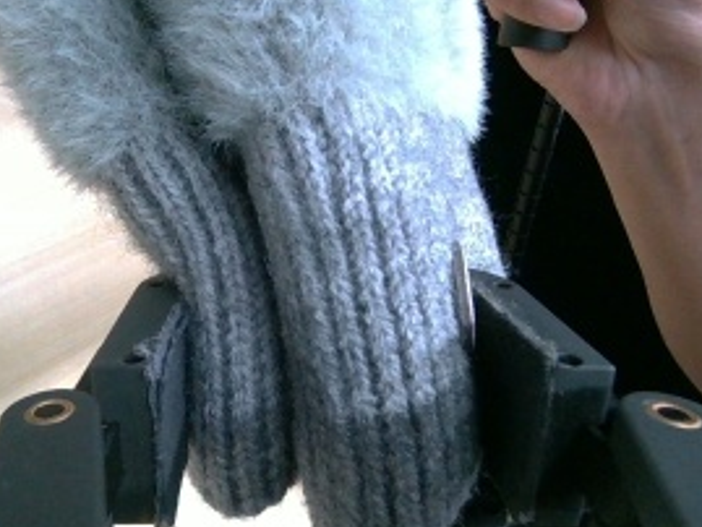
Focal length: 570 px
Query: The spot at <390, 283> is how far from the camera (inches)?
Result: The spot at <390, 283> sits about 3.2 inches away.
Query: For the spot at <314, 236> and the spot at <648, 225>, whose distance to the camera is larger?
Result: I think the spot at <648, 225>.
Query: Does the gap between the lens and the spot at <238, 6> exceed 7 inches? True or false?
Result: False
